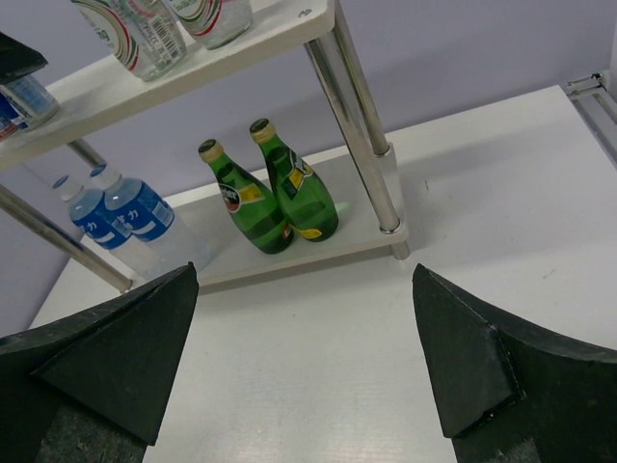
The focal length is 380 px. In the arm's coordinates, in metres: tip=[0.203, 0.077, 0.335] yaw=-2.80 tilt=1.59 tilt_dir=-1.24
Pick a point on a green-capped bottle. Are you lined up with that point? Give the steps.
Green-capped bottle: at (255, 212)
Going straight down, the gripper lands at: (443, 448)
Gap right in the picture: about -0.164 m
Gap up in the picture: about 0.259 m
Picture right, in the arm's axes = (cos(yaw), sin(yaw)) = (cos(-2.80), sin(-2.80)) = (-0.942, -0.335)
Picture up, in the arm's axes = (-sin(yaw), cos(yaw)) = (0.335, -0.942)
Move = gap right * picture right + gap up * picture up = -0.164 * (-0.942, -0.335) + 0.259 * (0.335, -0.942) = (0.241, -0.189) m
Goal = tip + move = (0.203, 0.077) + (0.241, -0.189) = (0.444, -0.112) m
Distance to move = sqrt(0.241^2 + (-0.189)^2) = 0.306 m
Lined up (within 0.02 m)? 0.306 >= 0.02, so no
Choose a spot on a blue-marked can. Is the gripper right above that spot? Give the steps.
Blue-marked can: at (33, 105)
Going straight down, the gripper lands at: (443, 448)
Gap right in the picture: about -0.325 m
Gap up in the picture: about 0.291 m
Picture right, in the arm's axes = (cos(yaw), sin(yaw)) = (cos(-2.80), sin(-2.80)) = (-0.942, -0.335)
Picture up, in the arm's axes = (-sin(yaw), cos(yaw)) = (0.335, -0.942)
Move = gap right * picture right + gap up * picture up = -0.325 * (-0.942, -0.335) + 0.291 * (0.335, -0.942) = (0.404, -0.165) m
Goal = tip + move = (0.203, 0.077) + (0.404, -0.165) = (0.607, -0.088) m
Distance to move = sqrt(0.404^2 + (-0.165)^2) = 0.436 m
Lined up (within 0.02 m)? 0.436 >= 0.02, so no
